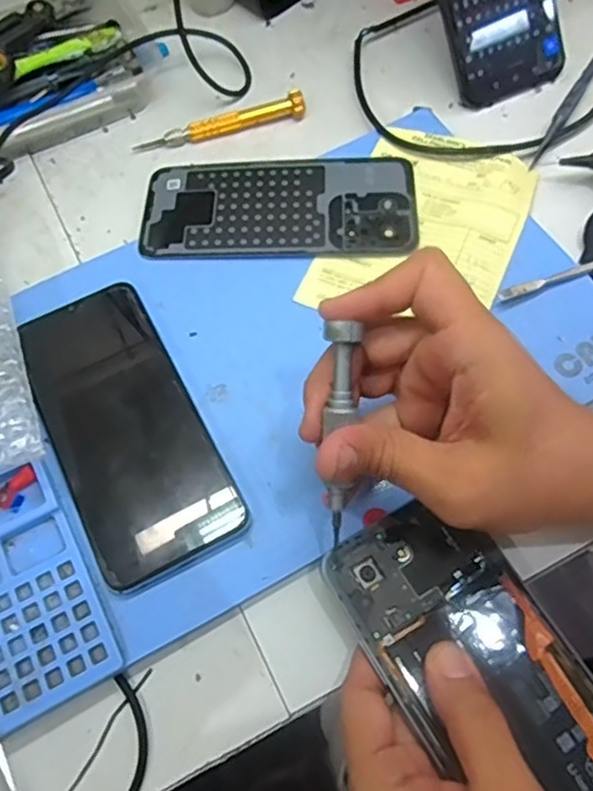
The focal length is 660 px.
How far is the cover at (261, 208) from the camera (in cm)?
40.9
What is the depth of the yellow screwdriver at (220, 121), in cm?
44.4
